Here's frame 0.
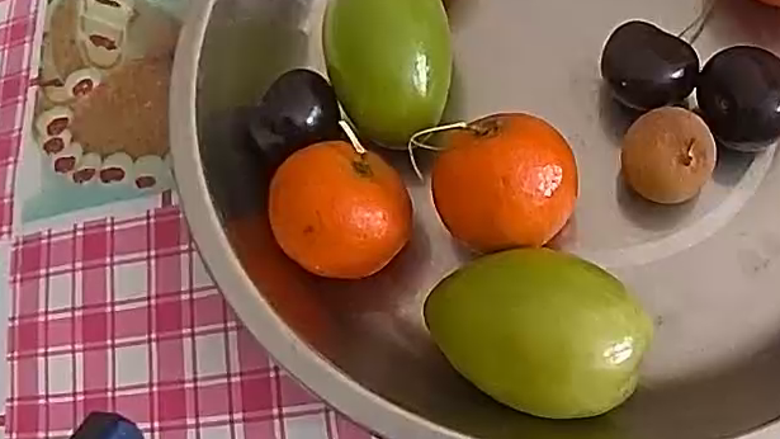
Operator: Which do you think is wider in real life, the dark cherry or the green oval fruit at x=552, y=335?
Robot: the green oval fruit
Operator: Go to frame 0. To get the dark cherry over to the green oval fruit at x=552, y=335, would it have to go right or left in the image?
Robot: left
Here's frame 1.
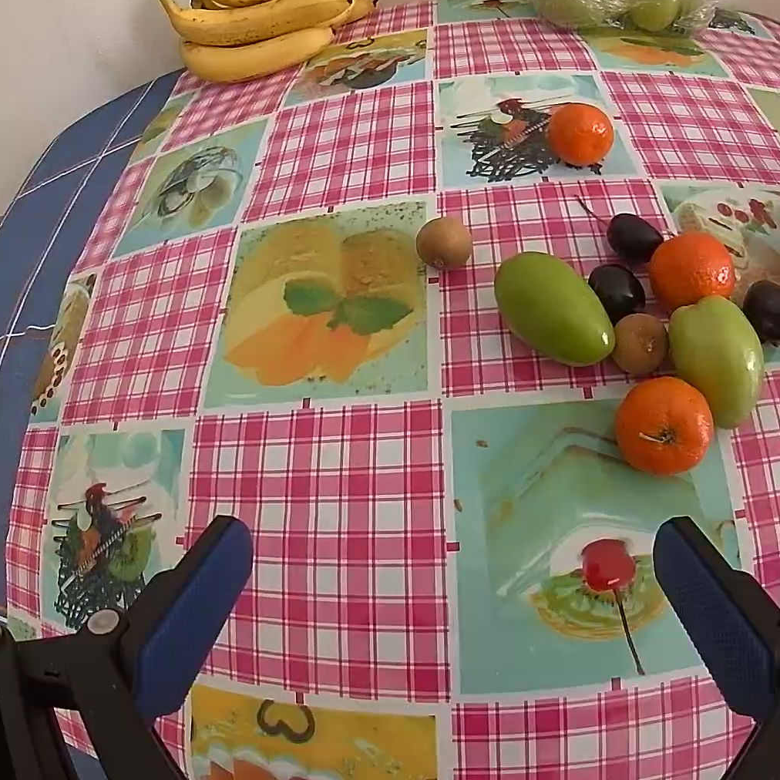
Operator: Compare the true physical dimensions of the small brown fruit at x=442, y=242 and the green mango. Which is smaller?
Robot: the small brown fruit
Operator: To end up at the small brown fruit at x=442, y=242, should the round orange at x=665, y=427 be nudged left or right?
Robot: left
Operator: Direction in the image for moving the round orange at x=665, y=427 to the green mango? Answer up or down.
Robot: up
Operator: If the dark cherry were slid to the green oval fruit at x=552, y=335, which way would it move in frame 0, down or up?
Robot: down
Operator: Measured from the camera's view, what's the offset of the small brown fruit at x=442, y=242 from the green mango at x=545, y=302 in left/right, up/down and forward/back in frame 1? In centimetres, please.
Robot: left 4.0 cm, up 3.3 cm, forward 3.2 cm
